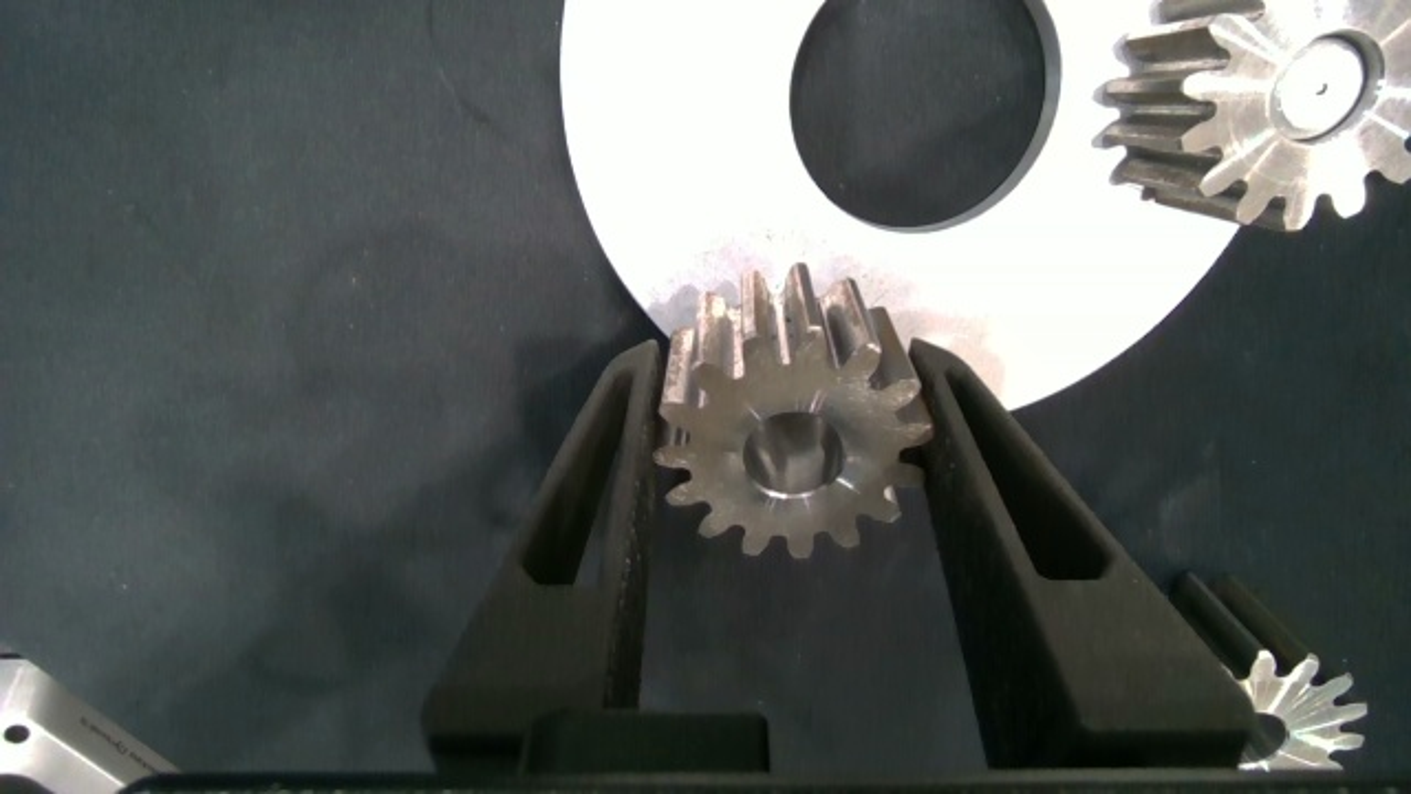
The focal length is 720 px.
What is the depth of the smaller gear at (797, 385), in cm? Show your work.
True size ≈ 4.5 cm
Edge pixels: (786, 541), (806, 268)
Size in the image = √((806 - 786)² + (541 - 268)²) = 274 px
Depth = focal length · true size / size in the image = 720 · 4.5 / 274 = 11.8 cm
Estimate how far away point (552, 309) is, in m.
0.160
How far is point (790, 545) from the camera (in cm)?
11.4
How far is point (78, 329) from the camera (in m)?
0.168
